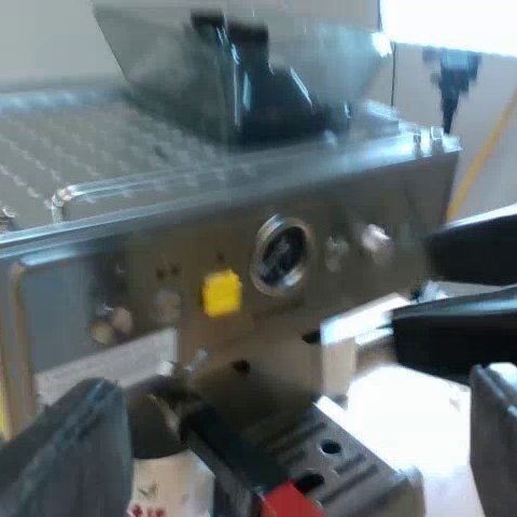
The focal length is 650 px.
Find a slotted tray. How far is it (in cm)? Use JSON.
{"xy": [352, 458], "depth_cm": 54.9}
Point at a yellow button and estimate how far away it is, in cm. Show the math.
Position in the image: (221, 292)
Opposite edges: (221, 270), (221, 317)
Apparent span = 317 - 270 = 47 px
Real span ≈ 2.5 cm
Distance = focal length * real span / apparent span = 650 * 2.5 / 47 = 34.6 cm
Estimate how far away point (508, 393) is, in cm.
10.2
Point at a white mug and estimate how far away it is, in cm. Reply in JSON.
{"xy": [153, 479], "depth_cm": 40.4}
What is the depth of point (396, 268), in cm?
43.6
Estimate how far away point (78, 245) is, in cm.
27.1
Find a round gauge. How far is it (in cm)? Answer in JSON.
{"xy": [282, 255], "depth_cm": 35.8}
